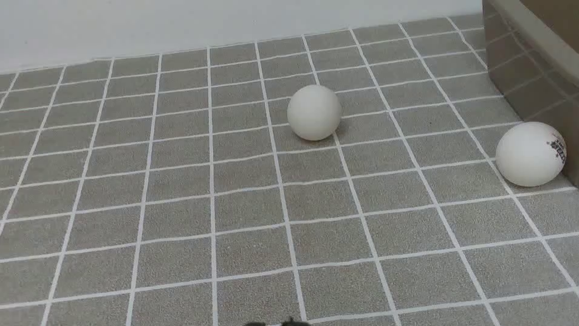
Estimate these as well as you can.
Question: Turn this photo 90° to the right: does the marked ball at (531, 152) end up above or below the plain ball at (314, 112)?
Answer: Below

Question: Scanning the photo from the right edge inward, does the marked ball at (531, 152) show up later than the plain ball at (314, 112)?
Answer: No

